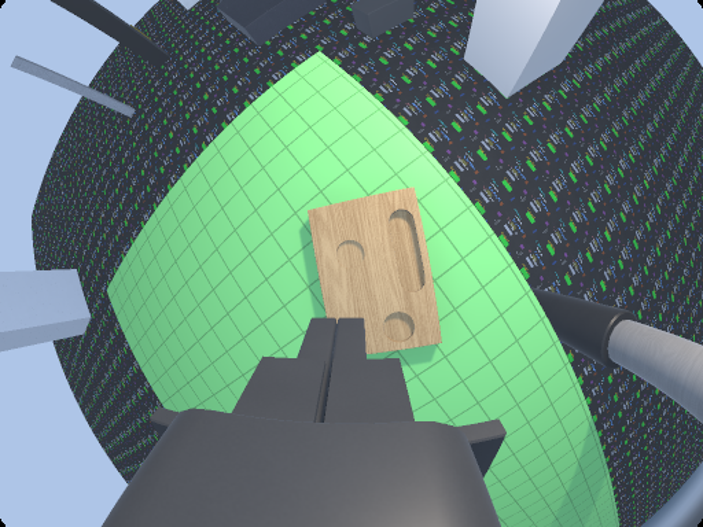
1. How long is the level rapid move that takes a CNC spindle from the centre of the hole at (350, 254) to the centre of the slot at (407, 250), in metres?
about 0.07 m
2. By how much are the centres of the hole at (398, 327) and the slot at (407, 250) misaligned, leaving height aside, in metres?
about 0.09 m
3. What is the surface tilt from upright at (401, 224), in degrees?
about 90°
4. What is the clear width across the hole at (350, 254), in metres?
about 0.03 m
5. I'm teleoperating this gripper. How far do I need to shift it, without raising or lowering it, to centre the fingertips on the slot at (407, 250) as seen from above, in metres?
about 0.05 m
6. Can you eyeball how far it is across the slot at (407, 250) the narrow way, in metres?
about 0.03 m
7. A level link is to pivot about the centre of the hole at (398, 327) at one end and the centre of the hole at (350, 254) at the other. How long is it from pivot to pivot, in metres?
about 0.10 m
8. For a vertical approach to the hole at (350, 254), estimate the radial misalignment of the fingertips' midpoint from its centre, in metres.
about 0.05 m
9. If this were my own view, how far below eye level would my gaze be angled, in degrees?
about 79°
